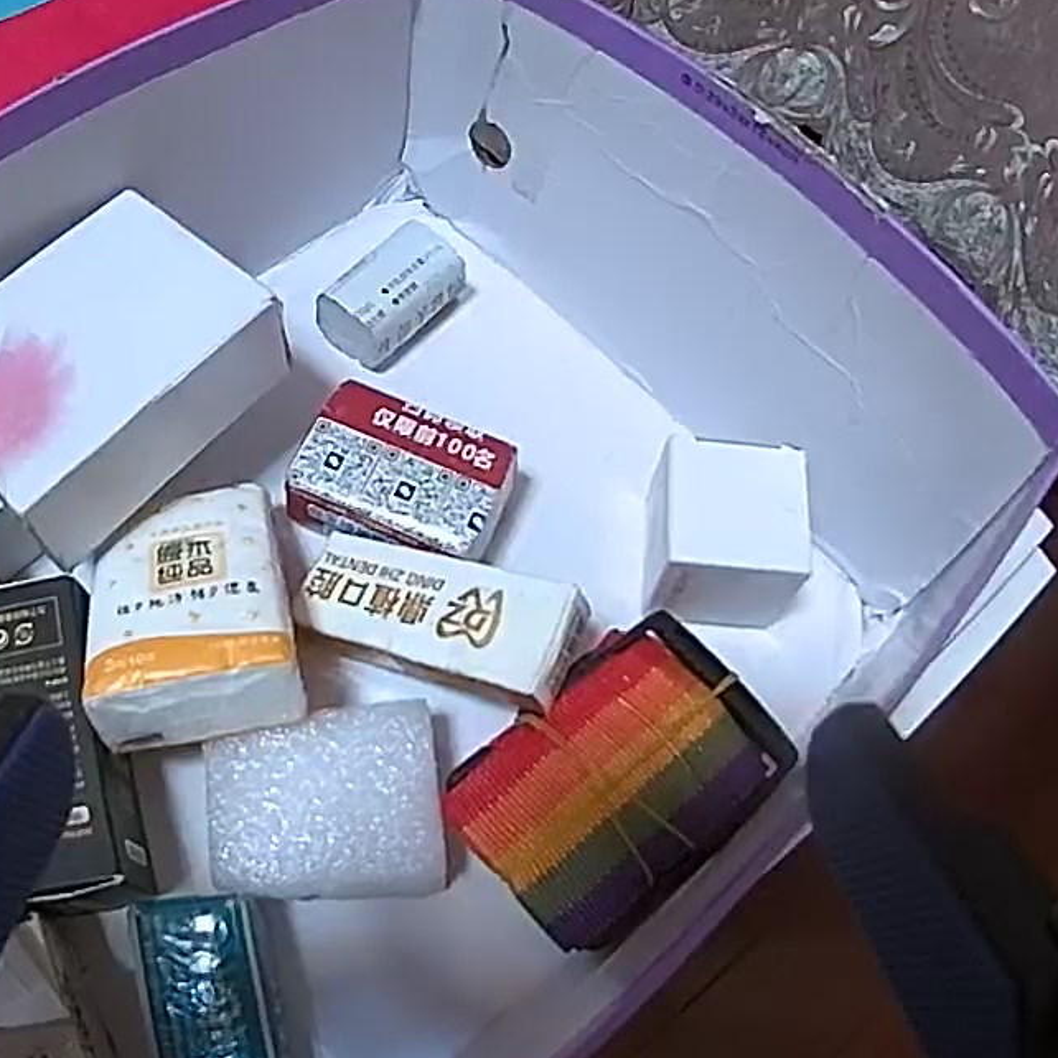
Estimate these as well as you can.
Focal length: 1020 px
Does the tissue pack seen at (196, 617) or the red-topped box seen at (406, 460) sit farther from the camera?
The red-topped box.

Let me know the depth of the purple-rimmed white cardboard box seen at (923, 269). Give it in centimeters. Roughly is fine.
23 centimeters.

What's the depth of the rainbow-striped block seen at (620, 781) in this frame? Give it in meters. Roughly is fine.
0.24 meters.

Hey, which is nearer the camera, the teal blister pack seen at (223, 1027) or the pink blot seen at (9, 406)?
The teal blister pack.

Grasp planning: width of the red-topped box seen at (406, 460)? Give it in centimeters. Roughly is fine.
4 centimeters.

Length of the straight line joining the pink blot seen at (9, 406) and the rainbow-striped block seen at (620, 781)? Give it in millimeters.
182 millimeters.

